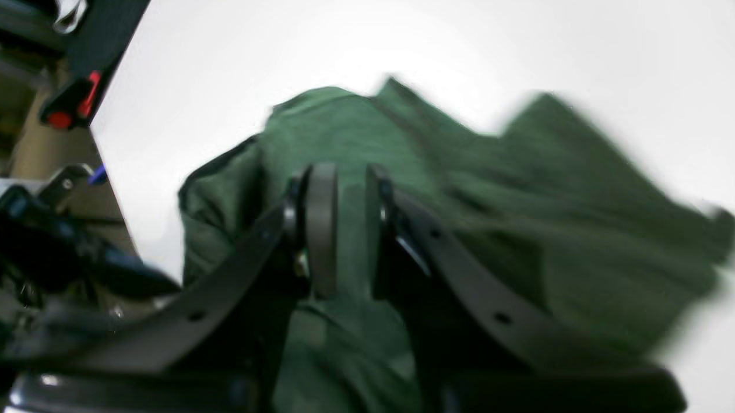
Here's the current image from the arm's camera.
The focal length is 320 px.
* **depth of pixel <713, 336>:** 11.1 centimetres
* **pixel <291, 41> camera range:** 22.4 centimetres
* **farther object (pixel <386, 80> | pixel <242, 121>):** Pixel <242, 121>
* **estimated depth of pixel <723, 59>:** 11.6 centimetres
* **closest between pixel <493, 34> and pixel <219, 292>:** Pixel <219, 292>
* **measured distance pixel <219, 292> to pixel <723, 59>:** 18.4 centimetres
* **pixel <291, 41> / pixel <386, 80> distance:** 8.9 centimetres
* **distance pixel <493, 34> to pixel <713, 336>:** 15.2 centimetres
